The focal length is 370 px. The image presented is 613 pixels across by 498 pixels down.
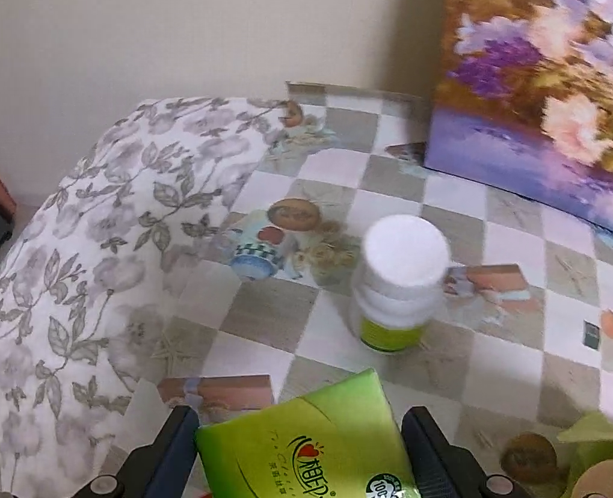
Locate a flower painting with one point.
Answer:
(612,85)

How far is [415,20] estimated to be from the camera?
0.371 metres

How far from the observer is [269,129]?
0.456 m

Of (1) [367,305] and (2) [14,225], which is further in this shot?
(2) [14,225]

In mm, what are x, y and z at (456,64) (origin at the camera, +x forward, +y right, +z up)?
(308, 144, 187)

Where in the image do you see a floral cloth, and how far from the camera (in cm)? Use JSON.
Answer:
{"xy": [89, 265], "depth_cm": 35.3}

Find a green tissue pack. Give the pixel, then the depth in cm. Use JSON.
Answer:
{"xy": [311, 458], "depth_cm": 9.5}

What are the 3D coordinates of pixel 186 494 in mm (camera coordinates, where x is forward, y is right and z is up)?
(212, -88, -173)

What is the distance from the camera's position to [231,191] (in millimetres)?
391

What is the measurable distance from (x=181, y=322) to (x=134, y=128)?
0.371 meters

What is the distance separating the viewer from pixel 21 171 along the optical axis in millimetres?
955

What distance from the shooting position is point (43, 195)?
1.030 metres

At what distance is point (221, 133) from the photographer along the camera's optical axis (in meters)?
0.463

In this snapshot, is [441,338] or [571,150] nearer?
[441,338]

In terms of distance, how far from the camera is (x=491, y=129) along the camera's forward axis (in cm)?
33.2

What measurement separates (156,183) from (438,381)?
372mm

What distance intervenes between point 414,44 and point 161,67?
0.392 metres

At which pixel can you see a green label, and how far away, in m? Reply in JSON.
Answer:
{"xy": [391, 335], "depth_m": 0.230}

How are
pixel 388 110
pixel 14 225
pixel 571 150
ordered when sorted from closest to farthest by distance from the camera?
pixel 571 150 → pixel 388 110 → pixel 14 225

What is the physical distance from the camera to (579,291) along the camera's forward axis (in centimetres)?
28.2

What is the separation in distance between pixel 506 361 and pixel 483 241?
0.120 meters
